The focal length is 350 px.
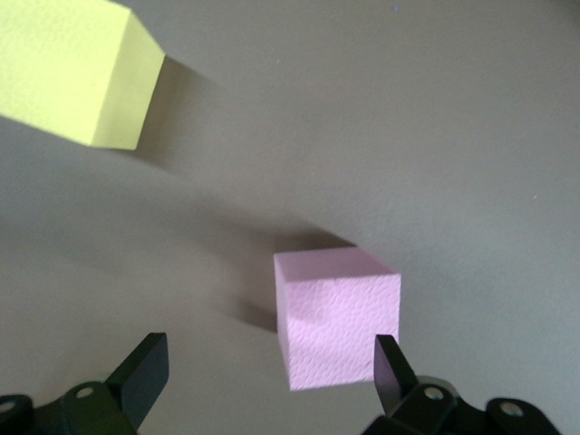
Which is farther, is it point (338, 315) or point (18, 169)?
point (18, 169)

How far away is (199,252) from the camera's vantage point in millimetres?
229

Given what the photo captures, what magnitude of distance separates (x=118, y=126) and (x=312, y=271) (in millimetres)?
124

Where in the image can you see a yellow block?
(72, 69)

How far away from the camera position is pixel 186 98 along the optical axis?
0.211 m

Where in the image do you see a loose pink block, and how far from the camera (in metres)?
[337,317], 0.180 metres

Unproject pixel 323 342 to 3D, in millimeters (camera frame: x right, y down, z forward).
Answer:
(16, 62, 181)

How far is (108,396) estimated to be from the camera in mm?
102

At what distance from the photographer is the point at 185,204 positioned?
0.223m

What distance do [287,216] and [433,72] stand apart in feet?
0.439

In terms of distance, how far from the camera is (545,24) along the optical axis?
23.2cm

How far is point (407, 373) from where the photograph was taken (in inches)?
4.66

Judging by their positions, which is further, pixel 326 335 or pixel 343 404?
pixel 343 404

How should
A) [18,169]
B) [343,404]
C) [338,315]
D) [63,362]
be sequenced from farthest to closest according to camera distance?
[343,404] > [63,362] > [18,169] > [338,315]

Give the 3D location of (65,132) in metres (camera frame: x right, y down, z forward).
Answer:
(-0.098, -0.038, 0.150)

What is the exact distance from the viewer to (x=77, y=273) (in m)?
0.222

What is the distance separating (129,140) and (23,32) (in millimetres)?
64

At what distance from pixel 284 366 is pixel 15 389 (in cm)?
17.7

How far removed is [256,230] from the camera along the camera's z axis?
231 millimetres
